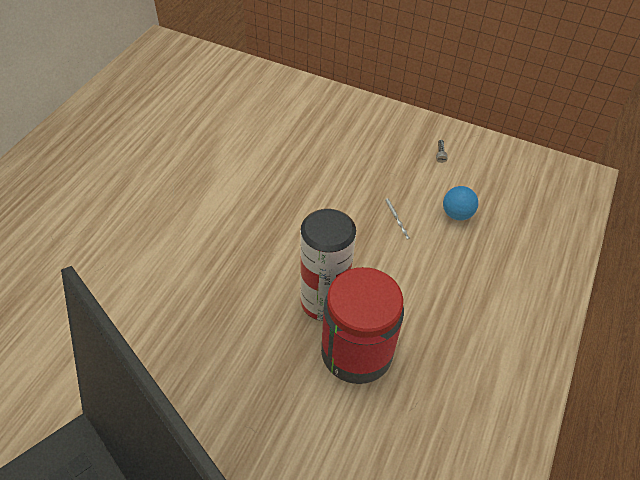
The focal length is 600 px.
Q: Give the depth of the jar at (361, 324) relative to the camera. Give it in centimetres.
A: 53.4 centimeters.
Q: depth from camera for the can at (324, 255)
Give it in centimetres.
A: 56.2 centimeters.
Q: So which is further, the spot at (95, 323) or the ball at (460, 203)?
A: The ball at (460, 203).
Q: how far is it the jar at (361, 324) to the ball at (460, 203)
Give it in centimetres.
A: 26.0 centimeters.
Q: Depth of the spot at (337, 273) from the viewer? Give it in centimetres.
A: 58.8 centimeters.
Q: what's the real distance the can at (324, 255) to the spot at (581, 11)
Give it in centimetres.
A: 72.6 centimeters.
